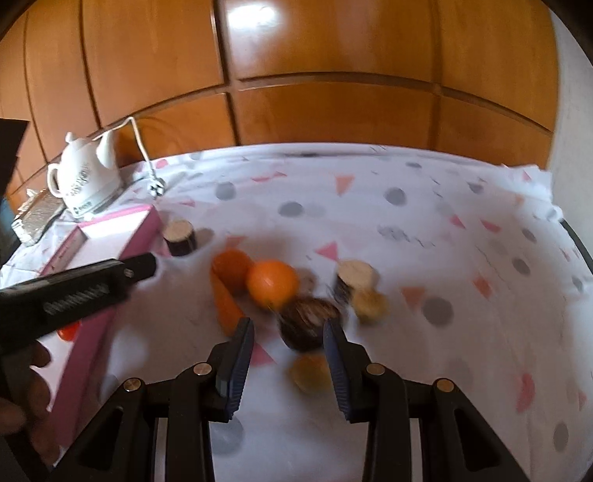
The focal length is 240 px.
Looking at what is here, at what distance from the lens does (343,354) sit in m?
0.083

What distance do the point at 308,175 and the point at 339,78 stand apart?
21.5cm

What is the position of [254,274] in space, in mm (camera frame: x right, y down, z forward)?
(-32, 25, 178)

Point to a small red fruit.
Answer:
[69,330]

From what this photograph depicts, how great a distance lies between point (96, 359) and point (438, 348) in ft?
0.942

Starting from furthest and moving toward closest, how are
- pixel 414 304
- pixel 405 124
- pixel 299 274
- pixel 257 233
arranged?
1. pixel 405 124
2. pixel 257 233
3. pixel 299 274
4. pixel 414 304

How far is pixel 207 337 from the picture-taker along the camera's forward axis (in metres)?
0.166

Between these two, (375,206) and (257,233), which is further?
(375,206)

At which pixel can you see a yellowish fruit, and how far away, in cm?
(369, 305), 16.4 cm

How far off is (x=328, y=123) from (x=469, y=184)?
26.8 centimetres

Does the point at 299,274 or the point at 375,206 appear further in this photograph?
the point at 375,206

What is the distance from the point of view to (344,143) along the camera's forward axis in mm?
417

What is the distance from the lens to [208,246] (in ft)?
0.839

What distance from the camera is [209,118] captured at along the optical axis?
418 mm

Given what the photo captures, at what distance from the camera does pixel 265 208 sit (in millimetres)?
304

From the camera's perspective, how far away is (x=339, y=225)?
272mm

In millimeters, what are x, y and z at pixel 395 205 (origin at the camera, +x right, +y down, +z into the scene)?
(128, -47, 291)

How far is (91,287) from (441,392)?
0.138 metres

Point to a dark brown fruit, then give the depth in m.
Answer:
[309,322], 0.154 m

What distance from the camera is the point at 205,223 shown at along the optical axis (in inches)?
11.36
